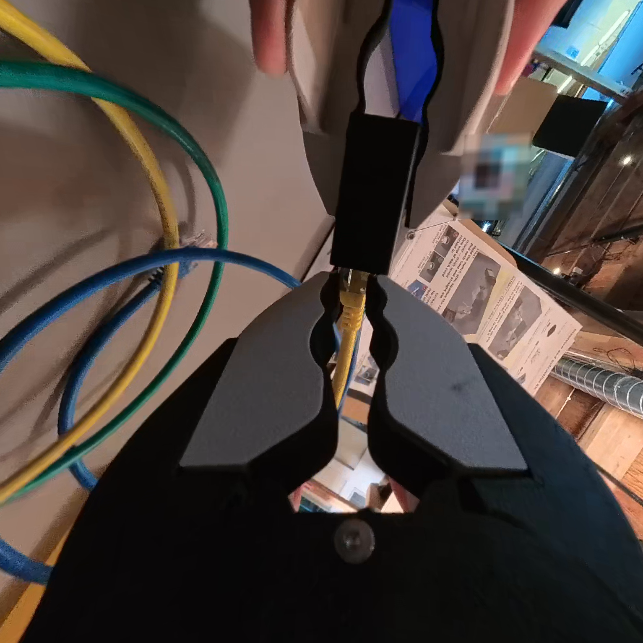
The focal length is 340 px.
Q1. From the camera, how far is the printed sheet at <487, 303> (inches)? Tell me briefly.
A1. Looks like 20.1 in.

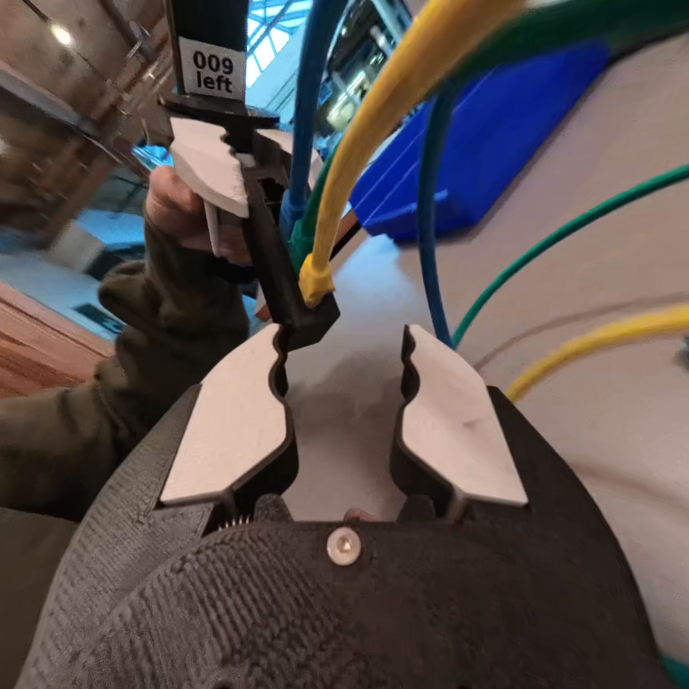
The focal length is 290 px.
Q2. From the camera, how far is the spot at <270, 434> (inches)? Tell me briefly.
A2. Looks like 2.9 in.

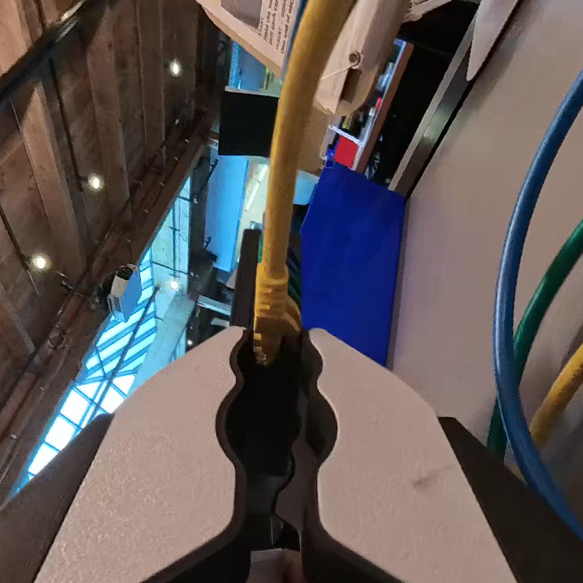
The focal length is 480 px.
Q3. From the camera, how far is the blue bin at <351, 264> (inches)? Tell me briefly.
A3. Looks like 18.1 in.

